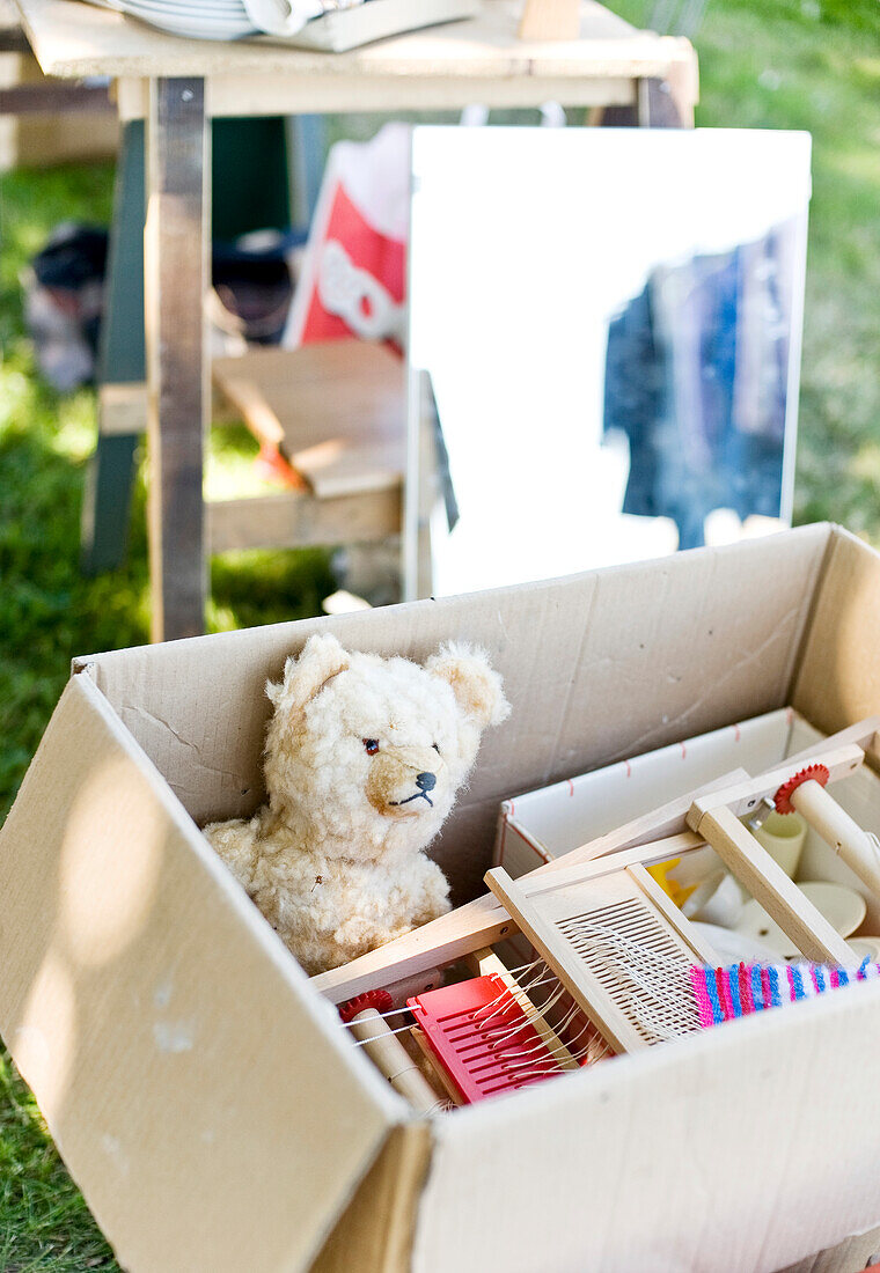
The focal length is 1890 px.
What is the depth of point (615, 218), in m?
1.84
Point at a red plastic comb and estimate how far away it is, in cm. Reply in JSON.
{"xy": [483, 1038], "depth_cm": 133.0}
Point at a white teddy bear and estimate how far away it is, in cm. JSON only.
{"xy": [358, 793], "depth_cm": 136.3}
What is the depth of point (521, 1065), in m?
1.31
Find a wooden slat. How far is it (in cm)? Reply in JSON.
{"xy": [477, 924], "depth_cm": 137.8}
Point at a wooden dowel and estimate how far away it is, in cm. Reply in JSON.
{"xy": [774, 889], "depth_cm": 138.2}
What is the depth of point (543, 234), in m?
1.81
